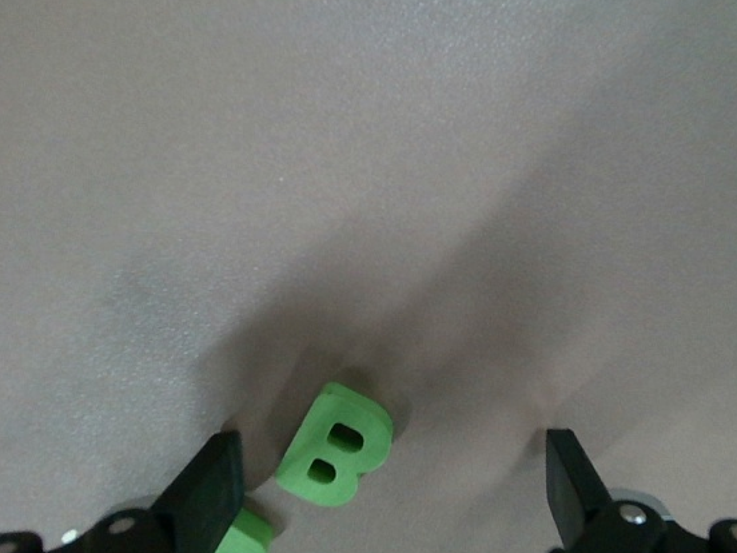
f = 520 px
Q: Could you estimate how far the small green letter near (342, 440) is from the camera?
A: Close to 14.4 cm.
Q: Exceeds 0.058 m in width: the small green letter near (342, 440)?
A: No
